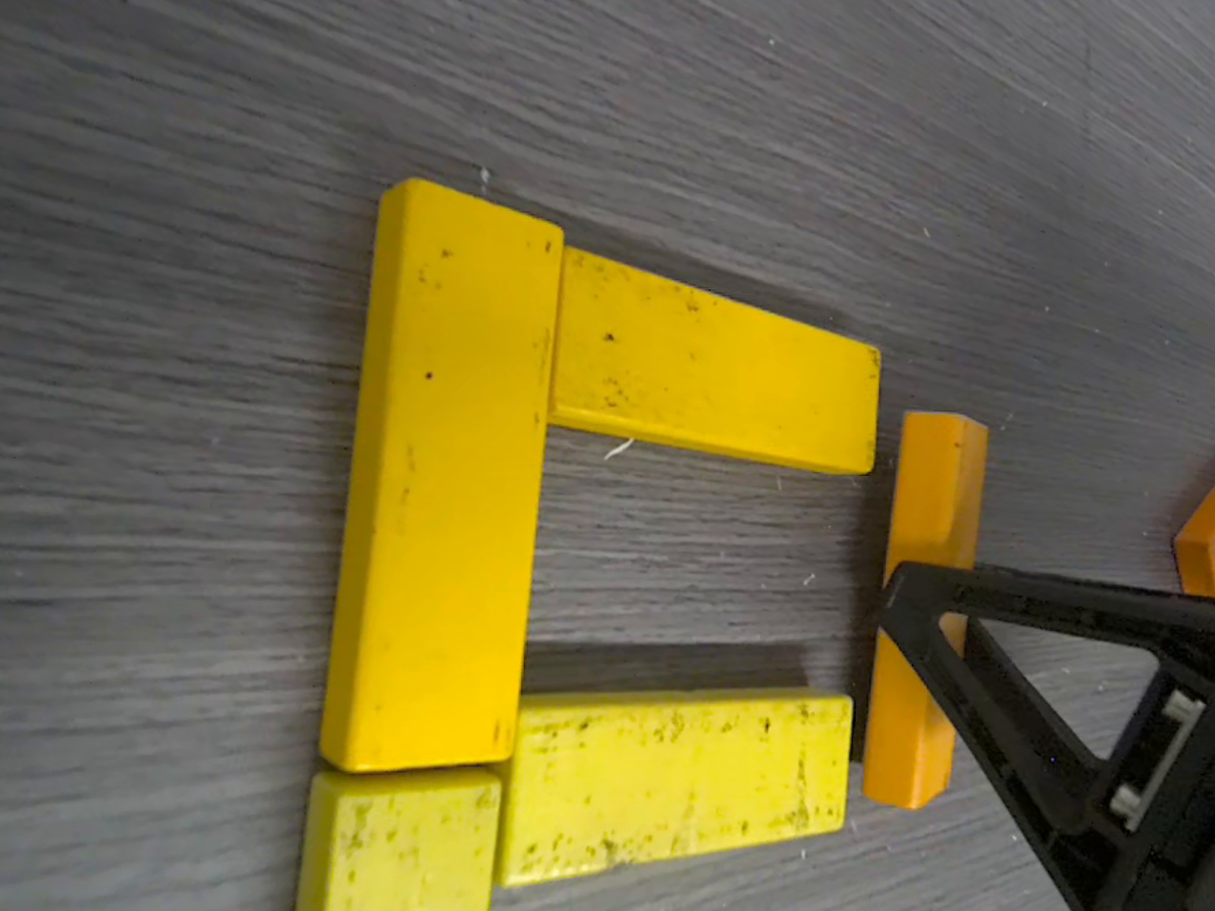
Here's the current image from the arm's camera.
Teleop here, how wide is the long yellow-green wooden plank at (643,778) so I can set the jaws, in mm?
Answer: 31
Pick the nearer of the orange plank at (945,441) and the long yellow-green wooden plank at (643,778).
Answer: long yellow-green wooden plank
